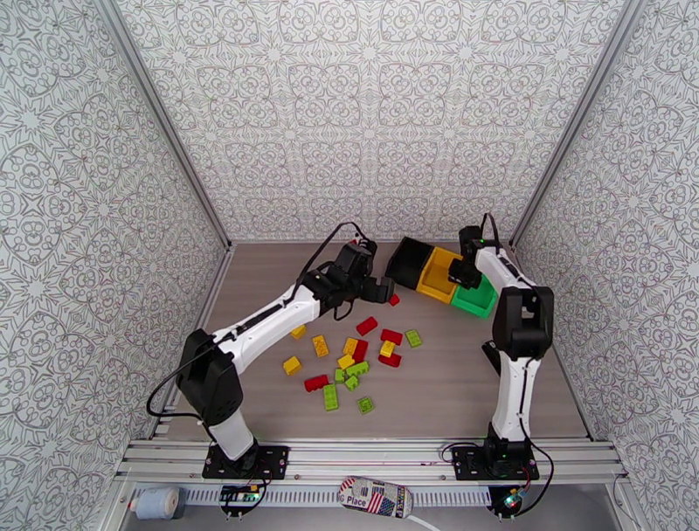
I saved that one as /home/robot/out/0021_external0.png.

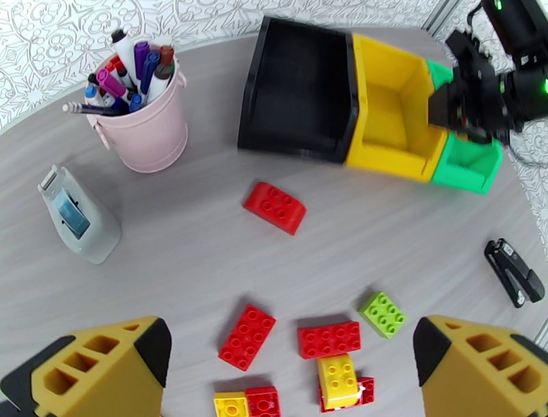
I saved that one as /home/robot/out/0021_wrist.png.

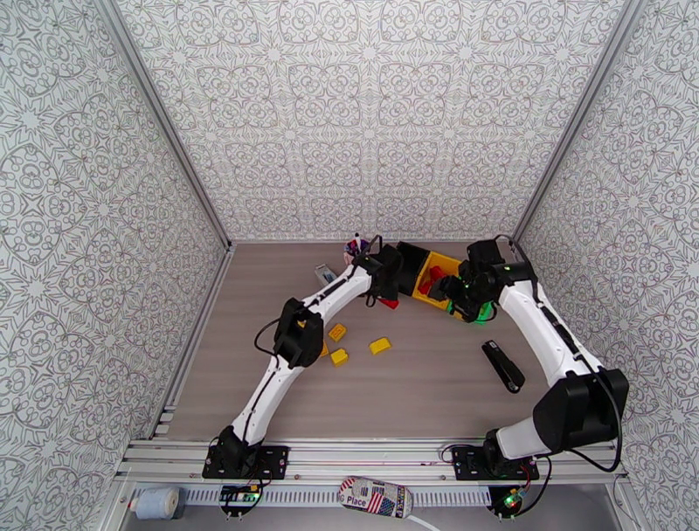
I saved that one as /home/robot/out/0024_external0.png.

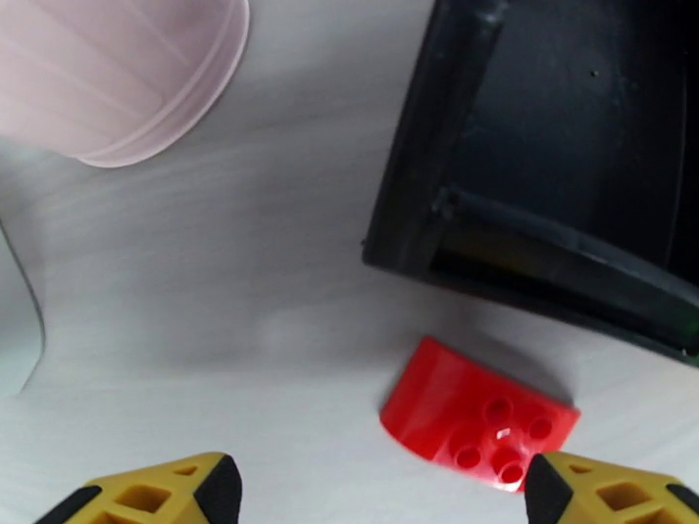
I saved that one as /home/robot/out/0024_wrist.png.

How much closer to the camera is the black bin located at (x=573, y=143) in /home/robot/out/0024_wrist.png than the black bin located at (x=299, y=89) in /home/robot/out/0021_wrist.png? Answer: 258 millimetres
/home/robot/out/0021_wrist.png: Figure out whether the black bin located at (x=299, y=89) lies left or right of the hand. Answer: right
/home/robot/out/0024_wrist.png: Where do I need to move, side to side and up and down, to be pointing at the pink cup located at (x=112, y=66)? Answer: 61 millimetres to the left / 97 millimetres up
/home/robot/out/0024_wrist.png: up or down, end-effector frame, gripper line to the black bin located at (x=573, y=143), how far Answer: 72 millimetres up
